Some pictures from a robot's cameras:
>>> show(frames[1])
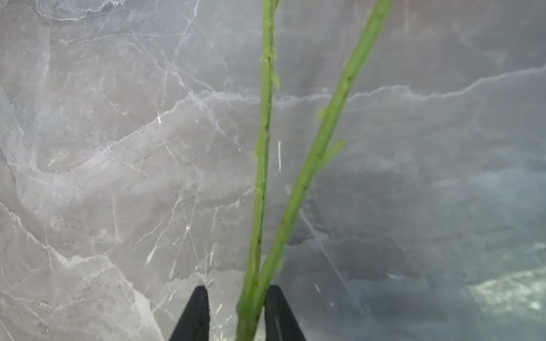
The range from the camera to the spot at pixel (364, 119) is 11 cm.
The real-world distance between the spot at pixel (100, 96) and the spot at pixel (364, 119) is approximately 15 cm.
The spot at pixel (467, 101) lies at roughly 10 cm from the camera.
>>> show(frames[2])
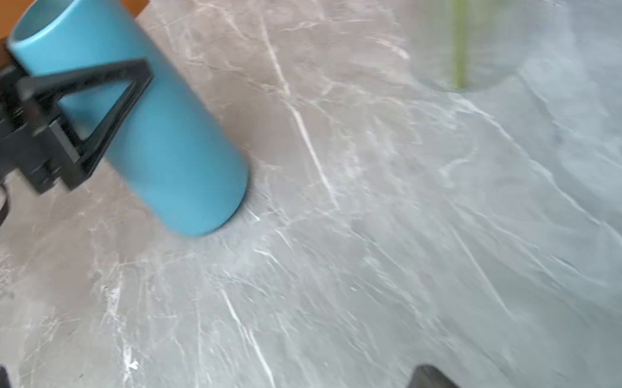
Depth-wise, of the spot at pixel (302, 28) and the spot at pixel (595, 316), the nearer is the spot at pixel (595, 316).
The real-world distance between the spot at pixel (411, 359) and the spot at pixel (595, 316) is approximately 10 cm.
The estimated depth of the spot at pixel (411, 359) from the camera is 28 cm.
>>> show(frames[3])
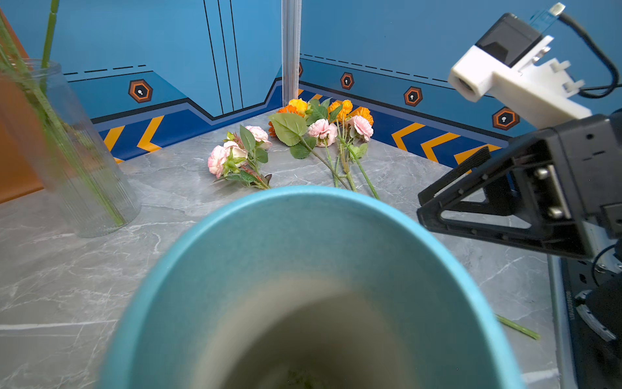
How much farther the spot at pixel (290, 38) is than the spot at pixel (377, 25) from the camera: 14 cm.
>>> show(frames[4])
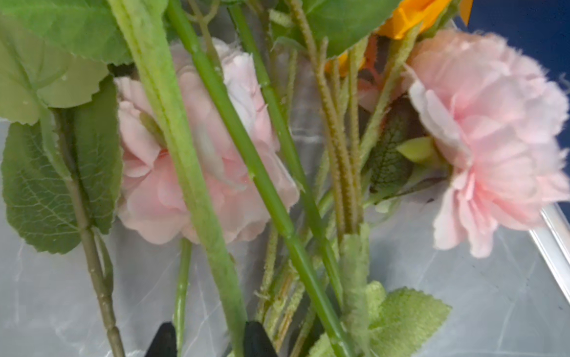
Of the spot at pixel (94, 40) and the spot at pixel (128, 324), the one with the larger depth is the spot at pixel (128, 324).
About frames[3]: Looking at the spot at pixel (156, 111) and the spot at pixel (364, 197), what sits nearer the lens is the spot at pixel (364, 197).
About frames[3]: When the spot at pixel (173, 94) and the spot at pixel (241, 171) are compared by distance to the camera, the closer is the spot at pixel (241, 171).
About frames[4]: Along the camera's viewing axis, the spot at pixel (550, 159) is 12 cm out.
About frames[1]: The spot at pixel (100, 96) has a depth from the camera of 16 cm.
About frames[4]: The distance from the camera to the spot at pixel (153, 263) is 13 cm.
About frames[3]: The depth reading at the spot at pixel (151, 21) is 43 cm.
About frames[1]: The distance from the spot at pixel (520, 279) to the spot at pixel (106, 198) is 18 cm.
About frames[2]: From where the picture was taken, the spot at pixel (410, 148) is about 37 cm away.
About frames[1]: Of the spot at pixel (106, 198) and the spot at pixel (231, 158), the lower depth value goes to the spot at pixel (231, 158).
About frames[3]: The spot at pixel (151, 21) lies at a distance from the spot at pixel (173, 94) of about 13 cm.
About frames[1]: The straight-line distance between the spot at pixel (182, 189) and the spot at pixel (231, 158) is 3 cm.
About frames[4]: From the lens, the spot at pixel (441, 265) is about 17 cm away.
